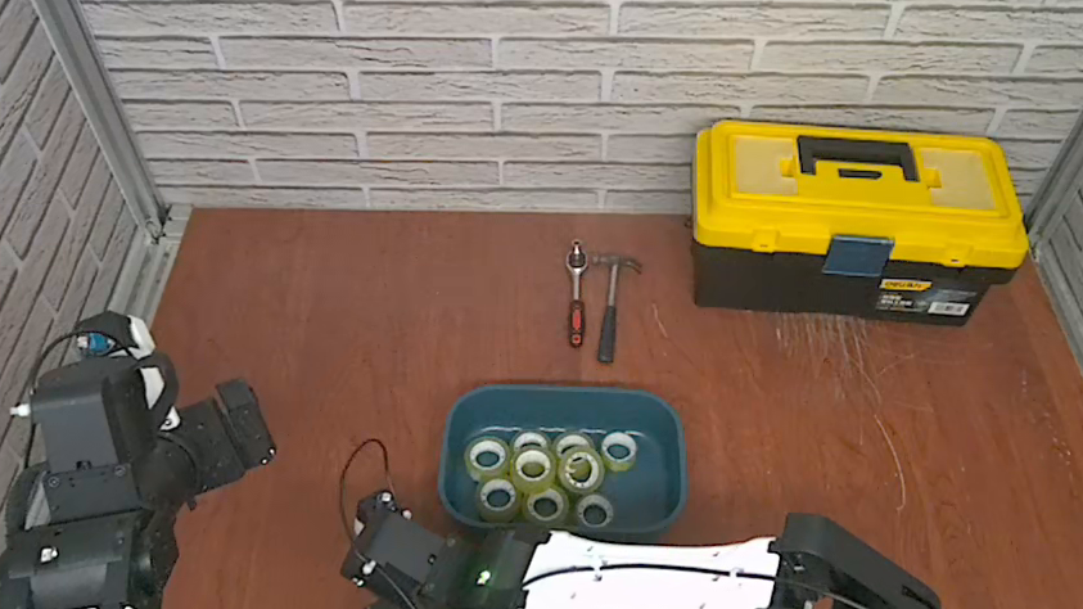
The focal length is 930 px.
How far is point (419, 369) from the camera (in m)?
1.081
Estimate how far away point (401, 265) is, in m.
1.180
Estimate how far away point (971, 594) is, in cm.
91.3
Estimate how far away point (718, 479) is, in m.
0.994
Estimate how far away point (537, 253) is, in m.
1.185
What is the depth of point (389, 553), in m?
0.672
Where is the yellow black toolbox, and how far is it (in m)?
(911, 225), 1.004 m
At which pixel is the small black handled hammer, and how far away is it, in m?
(617, 262), 1.173 m
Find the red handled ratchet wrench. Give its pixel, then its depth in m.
(577, 256), 1.167 m
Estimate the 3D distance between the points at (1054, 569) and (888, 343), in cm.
29.9
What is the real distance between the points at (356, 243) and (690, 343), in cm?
44.5
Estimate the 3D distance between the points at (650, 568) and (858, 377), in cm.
58.2
